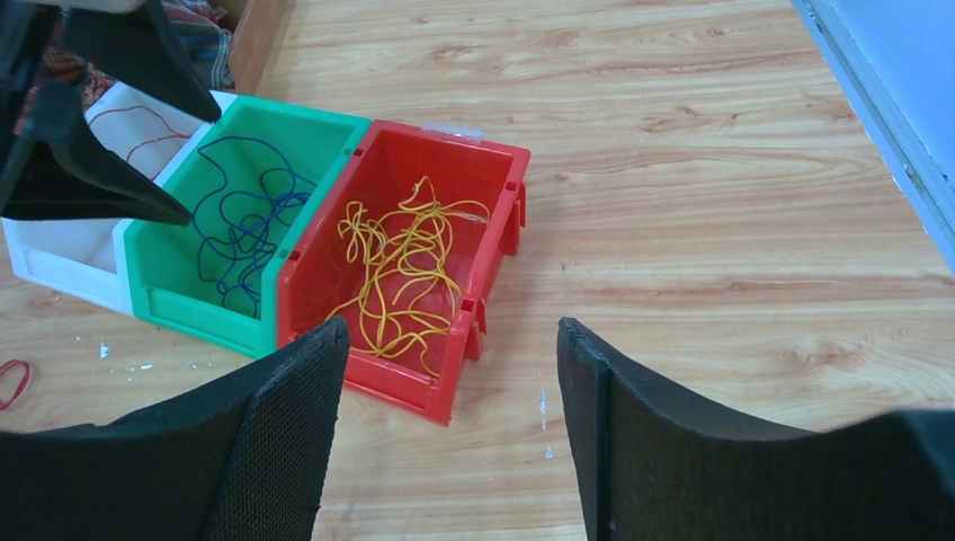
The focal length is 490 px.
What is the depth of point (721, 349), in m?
0.323
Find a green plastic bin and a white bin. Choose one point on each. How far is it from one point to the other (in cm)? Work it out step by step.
Green plastic bin: pixel (170, 248), depth ≈ 34.2 cm
White bin: pixel (68, 258), depth ≈ 38.9 cm
Difference in the image plane ≈ 11.4 cm
Depth difference = 38.9 − 34.2 = 4.7 cm
Straight-line distance = √(difference in the image plane² + depth difference²) = √(11.4² + 4.7²) = 12.3 cm
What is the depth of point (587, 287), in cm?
35.6
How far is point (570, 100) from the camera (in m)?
0.459
